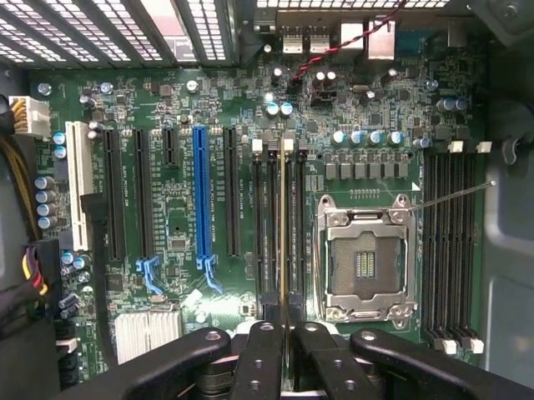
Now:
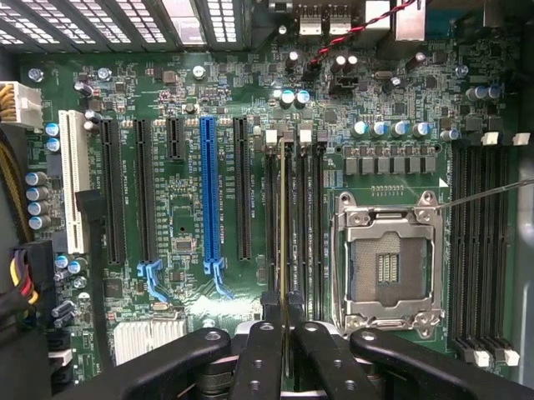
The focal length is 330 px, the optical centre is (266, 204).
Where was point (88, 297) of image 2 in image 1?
[91, 290]
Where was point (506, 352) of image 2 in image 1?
[472, 340]
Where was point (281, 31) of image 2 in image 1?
[266, 49]
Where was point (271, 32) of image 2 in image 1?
[258, 49]
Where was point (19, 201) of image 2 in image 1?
[29, 203]
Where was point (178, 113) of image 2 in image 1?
[174, 123]
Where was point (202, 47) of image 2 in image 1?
[195, 63]
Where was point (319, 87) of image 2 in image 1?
[301, 99]
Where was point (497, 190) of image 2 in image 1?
[457, 194]
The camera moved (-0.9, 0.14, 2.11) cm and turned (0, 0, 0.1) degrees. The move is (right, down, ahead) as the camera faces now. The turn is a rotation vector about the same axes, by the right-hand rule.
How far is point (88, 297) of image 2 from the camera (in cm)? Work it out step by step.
Same point in image 1: (91, 290)
Lens distortion: small
Without the rotation = (91, 290) rotated by (0, 0, -0.1) degrees = (91, 290)
Parallax in y = 290 - 297 = -7 px, too small to triangulate
Estimated depth ≈ 21.6 cm
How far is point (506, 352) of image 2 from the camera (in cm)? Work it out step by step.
Same point in image 1: (472, 340)
Lens distortion: small
Without the rotation = (472, 340) rotated by (0, 0, -0.1) degrees = (472, 340)
Parallax in x = 472 - 506 = -34 px
Pixels from centre = 472 - 266 = 206 px
Depth = (focal length · move right - pixels from centre · move ahead) / parallax = (330 · (-0.9) - 206 · 2.11) / (-34) = (-297 - 434.66) / (-34) = -731.66 / (-34) = 21.5 cm
